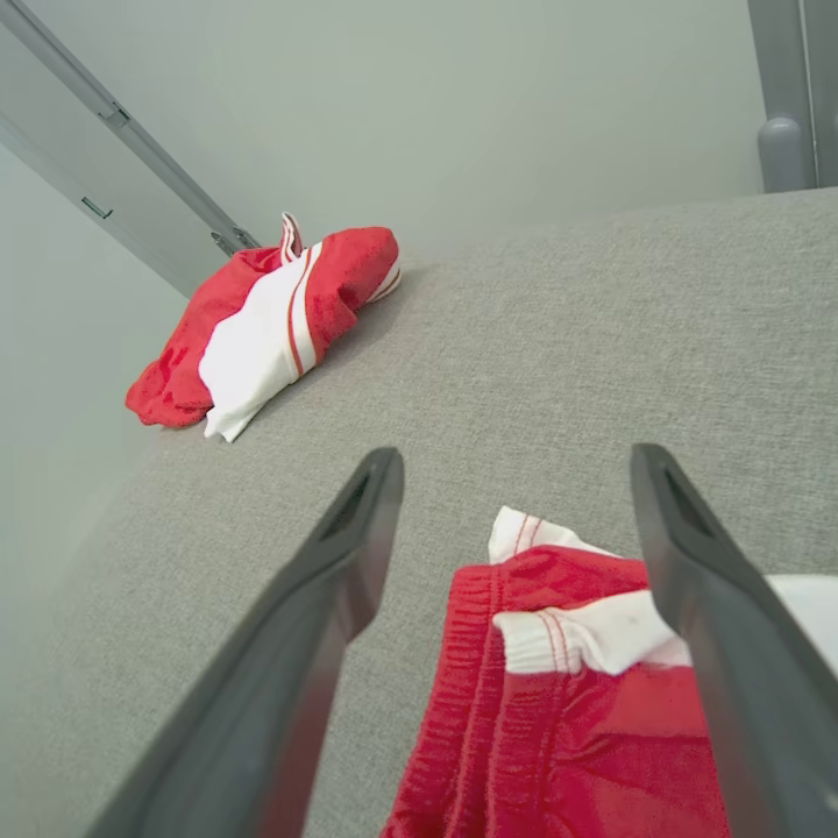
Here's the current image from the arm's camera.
approx. length of the garment at [269, 341] (inches)	7
the garment at [269, 341] depth from viewpoint (inches)	15
viewer distance to the red cloth at [559, 752] (inches)	6
